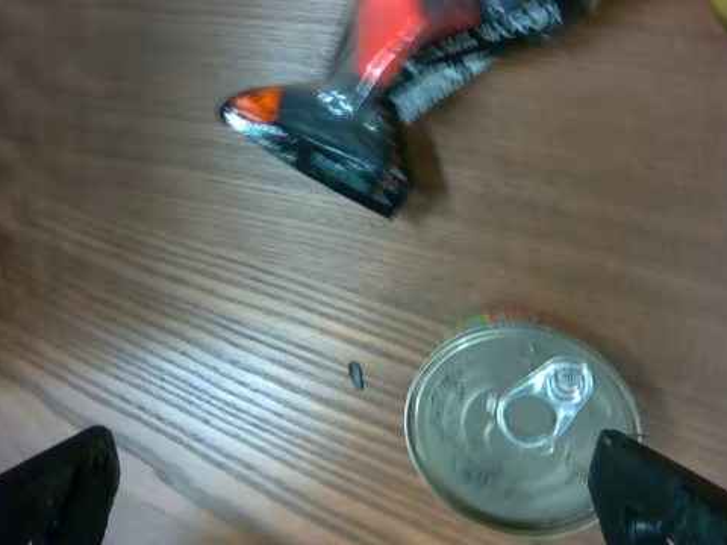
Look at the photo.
pixel (x=450, y=88) z-depth: 18.1 cm
measured depth of pixel (x=97, y=439): 8.7 cm
depth reading for pixel (x=371, y=403): 21.5 cm
pixel (x=97, y=439) / pixel (x=131, y=38) distance: 20.1 cm
camera-to-pixel (x=402, y=185) distance: 17.2 cm
lens-to-pixel (x=412, y=179) distance: 19.4 cm
pixel (x=131, y=38)/pixel (x=658, y=203) farther from lens: pixel (x=131, y=38)
